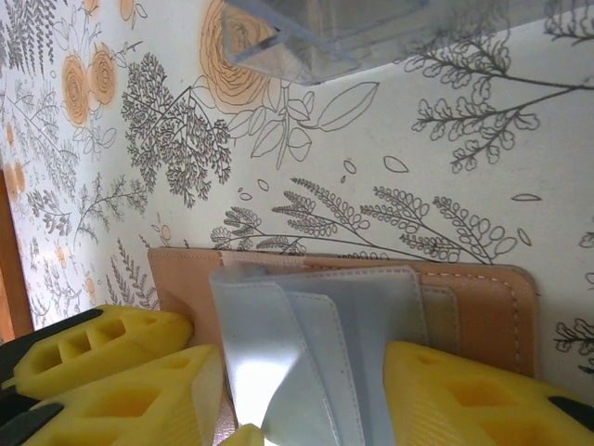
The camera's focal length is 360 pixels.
Which is further off, the spot at (461, 227) or the spot at (148, 209)?
(a) the spot at (148, 209)
(b) the spot at (461, 227)
Answer:
(a) the spot at (148, 209)
the spot at (66, 419) or the spot at (351, 412) nearer to camera
(a) the spot at (66, 419)
(b) the spot at (351, 412)
Answer:
(a) the spot at (66, 419)
Find the distance between the spot at (113, 274) and the camera.
(a) 127 millimetres
(b) 222 millimetres
Answer:
(b) 222 millimetres
Measure how far the spot at (148, 209) and the spot at (511, 340) are from each other.
(a) 94 millimetres
(b) 160 millimetres
Answer:
(b) 160 millimetres
Is the camera more than 200 millimetres away from the spot at (511, 340)?
(a) Yes
(b) No
Answer:
(b) No
Depth to the spot at (539, 236), please.
(a) 29 millimetres
(b) 18 millimetres
(c) 72 millimetres
(d) 45 millimetres
Answer:
(c) 72 millimetres
